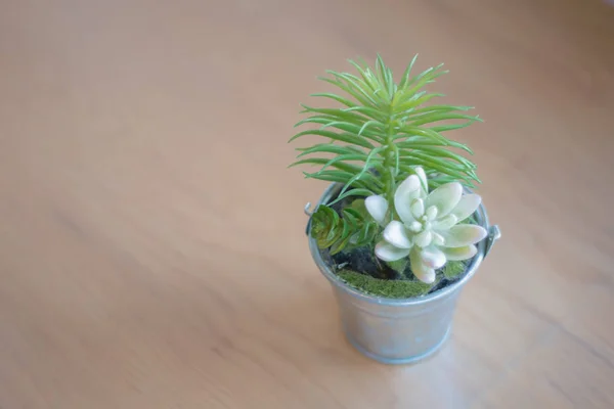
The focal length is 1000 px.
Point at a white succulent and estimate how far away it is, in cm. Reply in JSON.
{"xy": [427, 225], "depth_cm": 36.7}
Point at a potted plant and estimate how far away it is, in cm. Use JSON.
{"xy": [392, 210], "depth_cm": 38.9}
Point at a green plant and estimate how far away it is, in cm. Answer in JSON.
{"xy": [385, 158], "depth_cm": 38.8}
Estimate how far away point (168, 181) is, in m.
0.51
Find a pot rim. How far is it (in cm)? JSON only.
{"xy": [405, 302], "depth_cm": 38.7}
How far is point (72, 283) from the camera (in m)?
0.48
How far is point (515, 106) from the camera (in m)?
0.51
